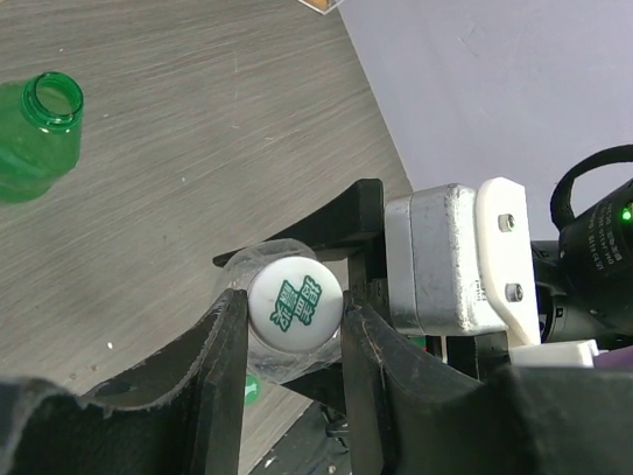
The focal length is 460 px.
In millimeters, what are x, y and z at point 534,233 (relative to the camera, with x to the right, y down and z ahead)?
(329, -5, 697)

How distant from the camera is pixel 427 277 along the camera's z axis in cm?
12.7

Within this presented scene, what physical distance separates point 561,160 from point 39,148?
0.622m

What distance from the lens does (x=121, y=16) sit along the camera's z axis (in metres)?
0.437

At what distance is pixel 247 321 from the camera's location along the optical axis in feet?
0.451

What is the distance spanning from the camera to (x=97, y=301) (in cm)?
38.2

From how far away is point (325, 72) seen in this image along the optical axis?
2.094 ft

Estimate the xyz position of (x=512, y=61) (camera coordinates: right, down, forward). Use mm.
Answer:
(261, -235, 616)

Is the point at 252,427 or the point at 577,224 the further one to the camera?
the point at 252,427

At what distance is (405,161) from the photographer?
0.765m

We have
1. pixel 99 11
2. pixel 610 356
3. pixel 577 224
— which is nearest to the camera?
pixel 610 356

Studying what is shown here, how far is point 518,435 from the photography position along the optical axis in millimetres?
37

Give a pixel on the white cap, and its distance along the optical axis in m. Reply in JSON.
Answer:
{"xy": [296, 298], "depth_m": 0.138}

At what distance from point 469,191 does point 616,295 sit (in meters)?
0.087

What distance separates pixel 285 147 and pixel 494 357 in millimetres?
468

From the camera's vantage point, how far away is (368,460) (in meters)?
0.089

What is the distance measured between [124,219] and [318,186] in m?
0.259

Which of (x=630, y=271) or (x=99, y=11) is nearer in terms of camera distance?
(x=630, y=271)
